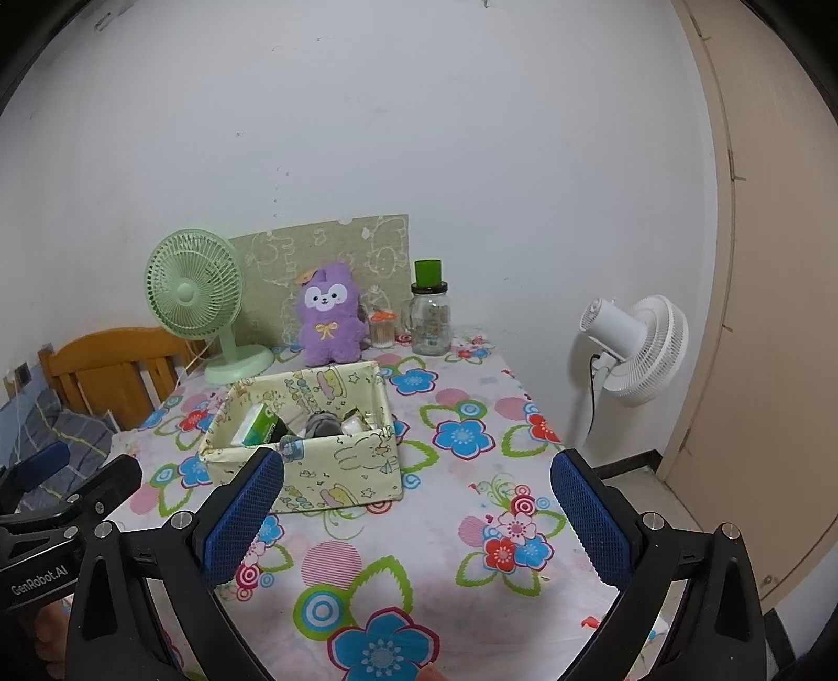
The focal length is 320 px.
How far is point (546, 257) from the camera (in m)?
0.738
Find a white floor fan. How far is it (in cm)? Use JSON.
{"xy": [644, 341], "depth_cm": 61.6}
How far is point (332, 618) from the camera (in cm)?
19.8
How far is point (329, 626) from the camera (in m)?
0.190
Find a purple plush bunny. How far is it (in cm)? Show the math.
Position in the image: (333, 332)
Endpoints: (298, 317), (358, 310)
Apparent size = √((358 − 298)² + (317 − 310)²) = 60 px
Actual size ≈ 12.8 cm
Depth = focal length × actual size ÷ apparent size = 320 × 12.8 ÷ 60 = 68.3 cm
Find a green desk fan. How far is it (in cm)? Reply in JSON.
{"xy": [193, 273], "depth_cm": 45.9}
